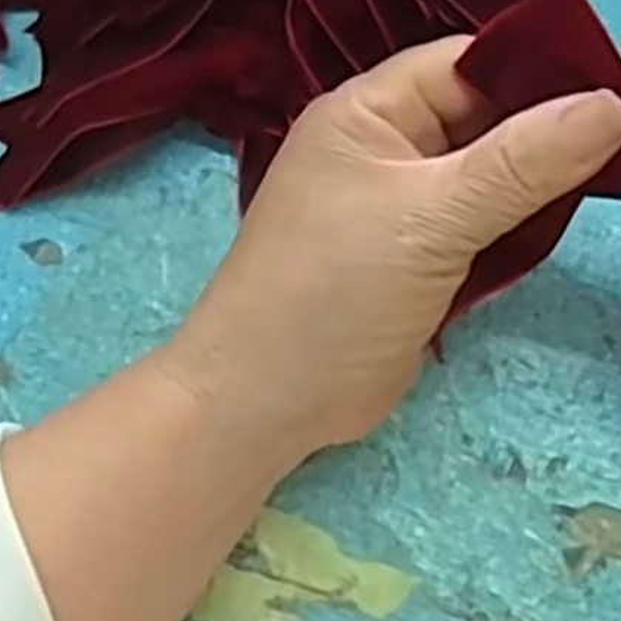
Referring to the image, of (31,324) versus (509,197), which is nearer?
(509,197)

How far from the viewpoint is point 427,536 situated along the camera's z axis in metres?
0.319

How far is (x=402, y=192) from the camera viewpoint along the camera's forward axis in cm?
25.7

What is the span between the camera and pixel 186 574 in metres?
0.284

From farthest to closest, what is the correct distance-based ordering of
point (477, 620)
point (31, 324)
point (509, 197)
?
point (31, 324), point (477, 620), point (509, 197)

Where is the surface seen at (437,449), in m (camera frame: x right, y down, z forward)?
(0.039, 0.042, 0.325)

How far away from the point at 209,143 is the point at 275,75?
38mm

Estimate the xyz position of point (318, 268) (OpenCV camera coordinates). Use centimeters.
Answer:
(0.2, -1.1, 25.8)

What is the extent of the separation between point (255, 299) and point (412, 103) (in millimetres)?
66

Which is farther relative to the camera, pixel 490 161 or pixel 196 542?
pixel 196 542

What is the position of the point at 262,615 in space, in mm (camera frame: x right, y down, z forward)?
(-13, 89, 320)

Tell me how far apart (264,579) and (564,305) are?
0.408ft

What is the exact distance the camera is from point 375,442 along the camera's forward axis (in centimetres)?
32.7

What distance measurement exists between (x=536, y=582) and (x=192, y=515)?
0.354 ft

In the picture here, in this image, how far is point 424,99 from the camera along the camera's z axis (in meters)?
0.273

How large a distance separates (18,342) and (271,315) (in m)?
0.119

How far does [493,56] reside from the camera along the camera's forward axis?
0.266 m

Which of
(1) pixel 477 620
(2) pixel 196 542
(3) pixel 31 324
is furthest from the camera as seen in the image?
(3) pixel 31 324

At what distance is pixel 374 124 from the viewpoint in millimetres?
269

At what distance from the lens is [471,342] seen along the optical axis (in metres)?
0.331

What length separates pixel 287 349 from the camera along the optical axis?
0.258 m

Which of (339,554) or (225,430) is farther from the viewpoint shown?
(339,554)

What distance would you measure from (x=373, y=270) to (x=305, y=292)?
0.72 inches
